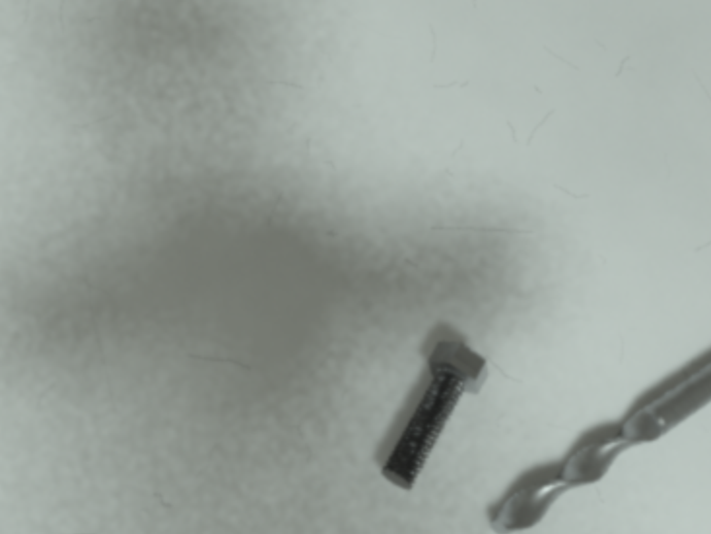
<question>Check: the spot at pixel (x=239, y=193) nearer than 9.8 cm to camera?</question>
<answer>No.</answer>
<question>What's the distance to the bolt at (x=434, y=408) from the camera position?</question>
<answer>~20.9 cm.</answer>
<question>How distant is the spot at pixel (x=492, y=319) from the bolt at (x=434, y=408)?</question>
<answer>~4.2 cm.</answer>
